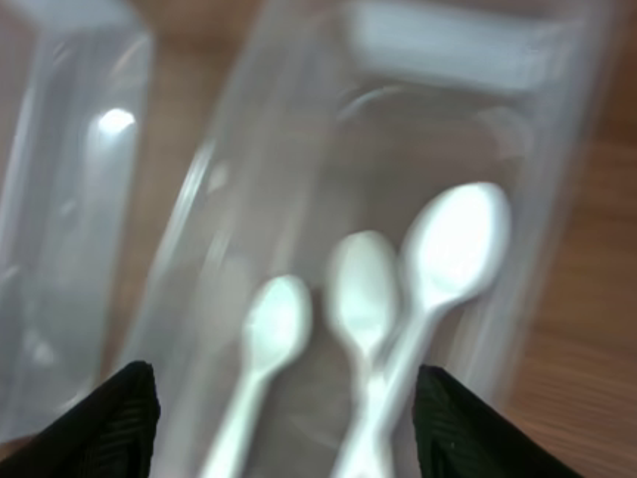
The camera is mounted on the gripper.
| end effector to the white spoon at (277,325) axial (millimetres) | 144 |
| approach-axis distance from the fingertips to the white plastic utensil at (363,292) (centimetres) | 14.2 |
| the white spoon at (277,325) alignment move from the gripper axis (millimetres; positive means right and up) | [-5, -97] |
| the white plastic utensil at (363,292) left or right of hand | right |
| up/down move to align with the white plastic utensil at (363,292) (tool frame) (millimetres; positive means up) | -74 |
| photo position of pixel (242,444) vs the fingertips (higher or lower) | lower |
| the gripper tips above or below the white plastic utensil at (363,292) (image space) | below |
